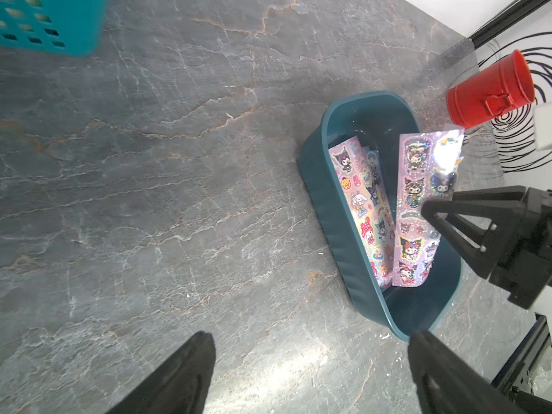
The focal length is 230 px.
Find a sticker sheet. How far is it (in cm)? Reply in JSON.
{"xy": [429, 153], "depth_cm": 22.6}
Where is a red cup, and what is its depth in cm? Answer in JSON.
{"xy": [498, 89], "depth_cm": 41.9}
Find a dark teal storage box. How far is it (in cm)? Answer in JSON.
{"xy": [373, 115], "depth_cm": 30.1}
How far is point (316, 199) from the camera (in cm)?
25.1
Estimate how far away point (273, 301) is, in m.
0.226
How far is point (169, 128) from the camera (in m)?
0.199
